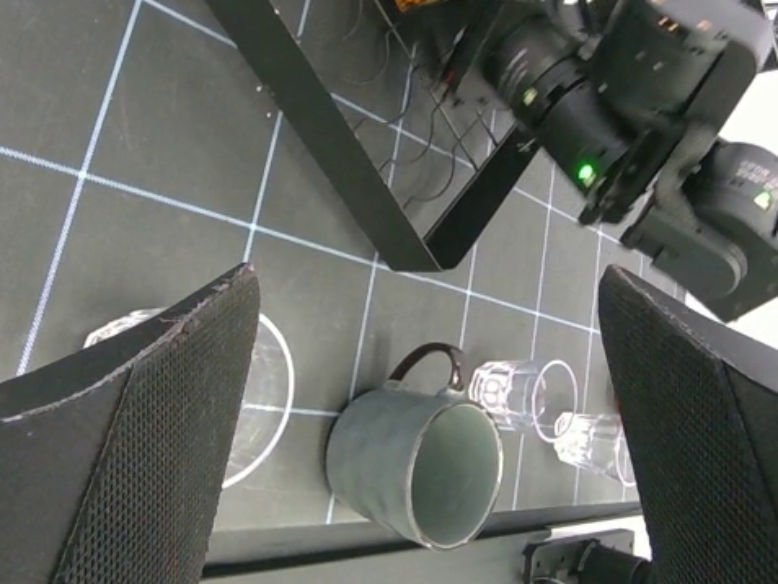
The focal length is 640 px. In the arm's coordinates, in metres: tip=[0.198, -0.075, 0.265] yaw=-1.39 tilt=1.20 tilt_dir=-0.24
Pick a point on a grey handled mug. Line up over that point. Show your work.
Grey handled mug: at (413, 459)
Going straight down, the gripper lands at: (65, 284)
Error right in the image ≈ 0.167 m
Error up in the image ≈ -0.101 m
Image right, in the arm's axes = (cos(yaw), sin(yaw)) = (cos(-1.39), sin(-1.39)) = (0.180, -0.984)
Image up, in the arm's axes = (-sin(yaw), cos(yaw)) = (0.984, 0.180)
Move = error right × image right + error up × image up = 0.167 × (0.180, -0.984) + (-0.101) × (0.984, 0.180) = (-0.069, -0.183) m
Target = tip + move = (0.198, -0.075) + (-0.069, -0.183) = (0.129, -0.258) m
Length of the move = √((-0.069)² + (-0.183)²) = 0.196 m
Lined up before moving (within 0.02 m)? 0.196 ≥ 0.02, so no
